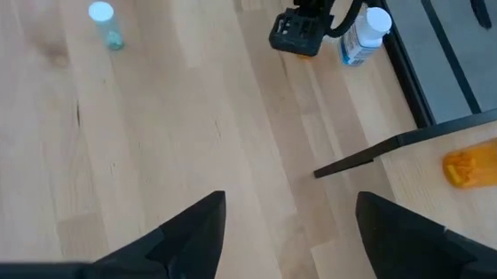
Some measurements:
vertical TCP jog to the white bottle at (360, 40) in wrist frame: up 2.8 inches
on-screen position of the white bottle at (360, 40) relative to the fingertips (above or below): above
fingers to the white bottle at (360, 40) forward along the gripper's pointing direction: 13.7 inches
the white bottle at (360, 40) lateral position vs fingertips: right 4.9 inches
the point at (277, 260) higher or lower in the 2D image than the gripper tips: lower
